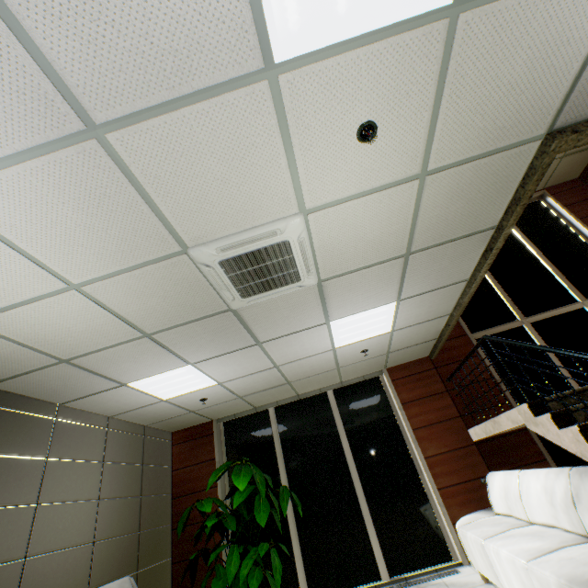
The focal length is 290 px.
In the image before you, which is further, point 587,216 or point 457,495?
point 587,216

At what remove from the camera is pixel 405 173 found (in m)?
2.29

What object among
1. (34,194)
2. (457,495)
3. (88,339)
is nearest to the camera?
(34,194)

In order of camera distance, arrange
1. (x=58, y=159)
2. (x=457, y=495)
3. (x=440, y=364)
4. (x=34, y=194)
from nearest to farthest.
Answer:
(x=58, y=159), (x=34, y=194), (x=457, y=495), (x=440, y=364)

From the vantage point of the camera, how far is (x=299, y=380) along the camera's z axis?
5.79m

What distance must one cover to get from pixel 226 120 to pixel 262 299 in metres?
1.79

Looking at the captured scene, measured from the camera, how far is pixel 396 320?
178 inches

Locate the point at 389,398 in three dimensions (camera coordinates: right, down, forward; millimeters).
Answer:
(2044, 2242, 6320)

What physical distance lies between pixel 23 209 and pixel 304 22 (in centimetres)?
196

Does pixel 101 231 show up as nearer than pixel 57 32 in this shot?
No

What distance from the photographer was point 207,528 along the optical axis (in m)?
4.65

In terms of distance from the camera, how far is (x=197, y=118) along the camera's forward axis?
5.43ft

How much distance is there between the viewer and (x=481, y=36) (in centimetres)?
165

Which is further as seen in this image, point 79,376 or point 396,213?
point 79,376

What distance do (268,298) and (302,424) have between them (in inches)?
169

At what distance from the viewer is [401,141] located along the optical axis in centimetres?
206

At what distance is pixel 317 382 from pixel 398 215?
4370 mm

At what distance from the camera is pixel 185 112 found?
162 cm

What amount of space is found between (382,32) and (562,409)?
4034mm

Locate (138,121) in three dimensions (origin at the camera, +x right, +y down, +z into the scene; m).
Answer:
(-0.85, -0.94, 1.61)

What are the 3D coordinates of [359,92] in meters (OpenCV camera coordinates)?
(0.39, -1.19, 1.74)

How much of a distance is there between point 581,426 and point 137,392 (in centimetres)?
546

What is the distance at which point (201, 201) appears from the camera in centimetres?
209
